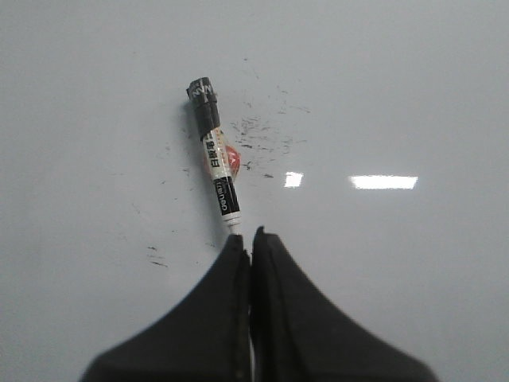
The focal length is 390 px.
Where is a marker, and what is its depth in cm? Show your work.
Location: (200, 91)
Edge pixels: (197, 80), (238, 227)
Size in the image = √((238 − 197)² + (227 − 80)²) = 153 px
Physical size ≈ 12.0 cm
Depth = focal length × physical size / size in the image = 390 × 12.0 / 153 = 30.6 cm
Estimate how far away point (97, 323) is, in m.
0.318
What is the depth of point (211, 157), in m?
0.299
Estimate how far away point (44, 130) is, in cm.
32.6
